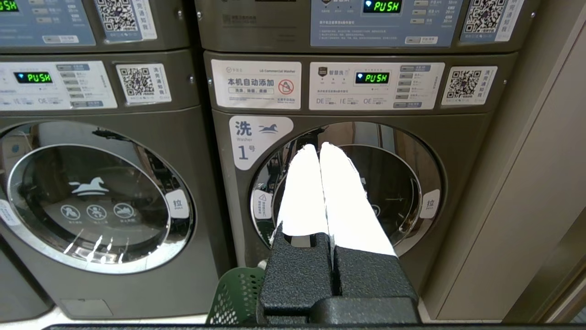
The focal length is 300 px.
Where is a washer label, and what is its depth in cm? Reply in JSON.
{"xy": [255, 84], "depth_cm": 63.5}
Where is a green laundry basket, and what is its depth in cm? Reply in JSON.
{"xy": [232, 310], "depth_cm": 102.8}
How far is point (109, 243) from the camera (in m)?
0.912
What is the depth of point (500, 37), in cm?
59.1
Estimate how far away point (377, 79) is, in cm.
62.4
